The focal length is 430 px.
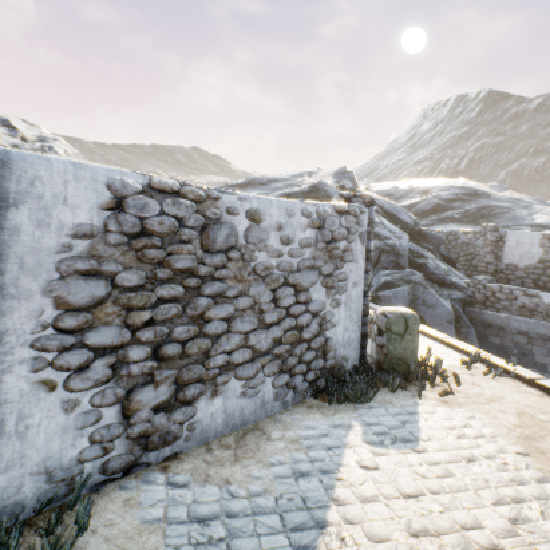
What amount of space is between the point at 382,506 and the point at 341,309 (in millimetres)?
3254

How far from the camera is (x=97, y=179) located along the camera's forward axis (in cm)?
391

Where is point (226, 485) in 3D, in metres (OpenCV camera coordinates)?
(-0.45, 2.00, 4.49)

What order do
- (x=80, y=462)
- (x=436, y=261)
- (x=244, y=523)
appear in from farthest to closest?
(x=436, y=261) → (x=80, y=462) → (x=244, y=523)

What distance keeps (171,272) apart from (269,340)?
1.85 meters

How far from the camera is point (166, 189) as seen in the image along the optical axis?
14.6ft

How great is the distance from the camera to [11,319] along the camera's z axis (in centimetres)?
360

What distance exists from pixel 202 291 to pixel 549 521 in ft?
13.2

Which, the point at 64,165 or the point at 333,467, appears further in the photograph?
the point at 333,467

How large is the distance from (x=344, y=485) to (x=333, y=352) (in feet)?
8.71

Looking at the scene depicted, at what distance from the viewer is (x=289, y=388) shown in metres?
6.32

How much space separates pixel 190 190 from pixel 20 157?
1.65 metres

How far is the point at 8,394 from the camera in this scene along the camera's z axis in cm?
369

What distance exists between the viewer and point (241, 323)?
546cm

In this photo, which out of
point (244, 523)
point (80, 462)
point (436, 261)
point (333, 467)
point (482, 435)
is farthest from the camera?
point (436, 261)

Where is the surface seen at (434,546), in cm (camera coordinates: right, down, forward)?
(132, 219, 375)

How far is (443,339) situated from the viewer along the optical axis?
10.3m

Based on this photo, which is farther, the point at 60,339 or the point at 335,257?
the point at 335,257

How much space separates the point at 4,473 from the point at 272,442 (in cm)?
268

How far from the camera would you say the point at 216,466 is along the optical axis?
15.8ft

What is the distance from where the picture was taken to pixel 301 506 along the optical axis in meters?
4.21

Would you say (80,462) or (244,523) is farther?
(80,462)

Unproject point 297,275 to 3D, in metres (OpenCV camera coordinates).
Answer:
(0.34, -0.03, 6.17)
